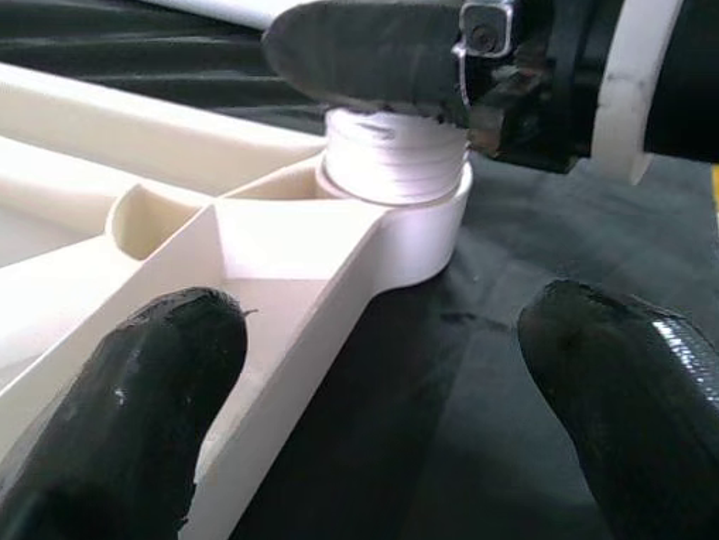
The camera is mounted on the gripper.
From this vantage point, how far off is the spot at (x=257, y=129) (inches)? Estimated at 8.5 inches.
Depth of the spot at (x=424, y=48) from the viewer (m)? The camera is 0.130 metres from the spot at (x=424, y=48).
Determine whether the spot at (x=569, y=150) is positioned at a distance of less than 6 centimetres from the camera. Nope
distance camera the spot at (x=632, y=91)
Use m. Around 0.118 metres.
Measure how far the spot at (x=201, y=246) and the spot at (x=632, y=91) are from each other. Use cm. Best guess: 11.8 centimetres.
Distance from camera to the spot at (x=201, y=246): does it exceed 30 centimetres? Nope
